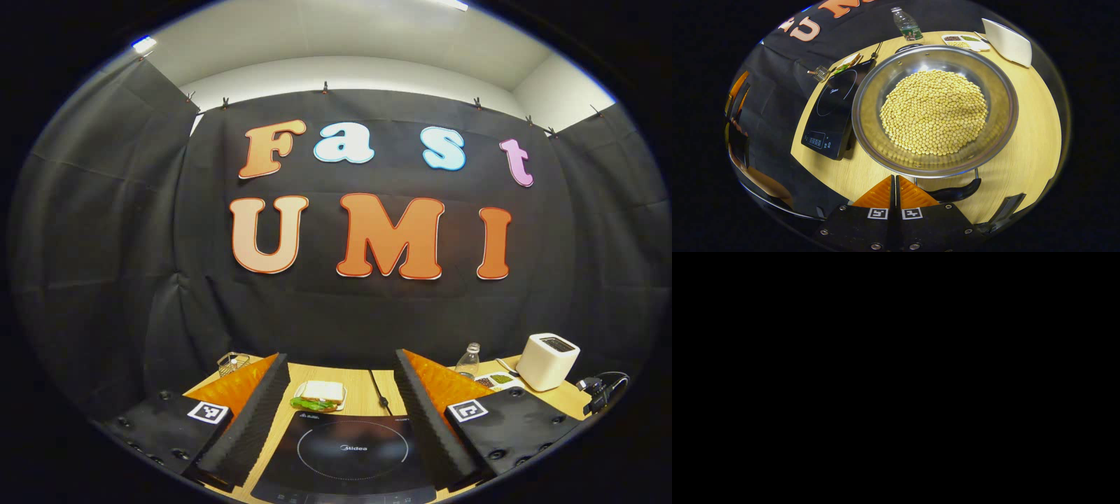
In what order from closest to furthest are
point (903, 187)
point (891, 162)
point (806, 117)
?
point (903, 187), point (891, 162), point (806, 117)

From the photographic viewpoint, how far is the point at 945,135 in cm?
17.2

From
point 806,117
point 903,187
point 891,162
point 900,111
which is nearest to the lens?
point 903,187

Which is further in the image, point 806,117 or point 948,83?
point 806,117

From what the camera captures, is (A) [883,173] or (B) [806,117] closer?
(A) [883,173]

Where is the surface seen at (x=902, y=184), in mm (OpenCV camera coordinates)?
(7, 71, 110)

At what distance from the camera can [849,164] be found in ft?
0.792

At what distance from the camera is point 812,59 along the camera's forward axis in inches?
24.09

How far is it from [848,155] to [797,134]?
439 millimetres

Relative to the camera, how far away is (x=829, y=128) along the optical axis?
0.243m

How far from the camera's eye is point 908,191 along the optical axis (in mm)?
96

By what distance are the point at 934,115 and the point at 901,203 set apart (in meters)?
0.160

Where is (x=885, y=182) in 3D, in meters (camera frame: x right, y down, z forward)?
(-0.011, 0.070, 0.115)

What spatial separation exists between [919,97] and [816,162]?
0.370m

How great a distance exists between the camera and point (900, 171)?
13.2 centimetres

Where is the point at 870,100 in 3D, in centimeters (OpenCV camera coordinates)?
(-5.2, -6.0, 22.7)

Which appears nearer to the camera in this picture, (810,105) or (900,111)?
(900,111)

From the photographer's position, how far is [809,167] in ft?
0.986

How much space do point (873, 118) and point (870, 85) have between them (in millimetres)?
80

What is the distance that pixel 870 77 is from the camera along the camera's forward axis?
0.220 meters

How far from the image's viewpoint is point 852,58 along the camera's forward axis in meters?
0.415

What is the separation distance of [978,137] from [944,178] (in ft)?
0.301

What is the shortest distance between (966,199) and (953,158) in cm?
9.5
